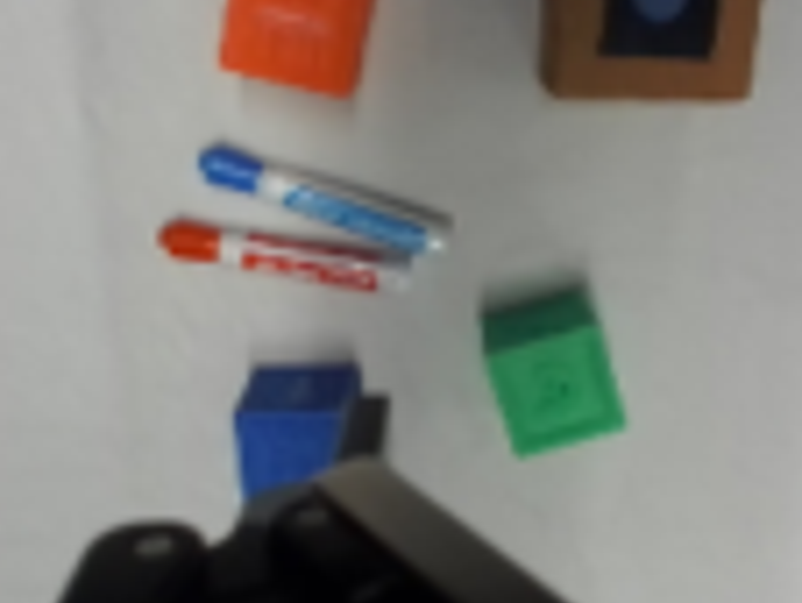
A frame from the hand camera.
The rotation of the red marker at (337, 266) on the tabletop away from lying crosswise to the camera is 8°.
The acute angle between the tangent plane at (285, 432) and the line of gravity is 84°.
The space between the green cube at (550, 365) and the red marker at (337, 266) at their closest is 0.043 m.
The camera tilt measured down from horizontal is 71°.
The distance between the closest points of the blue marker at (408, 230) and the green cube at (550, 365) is 0.041 m.
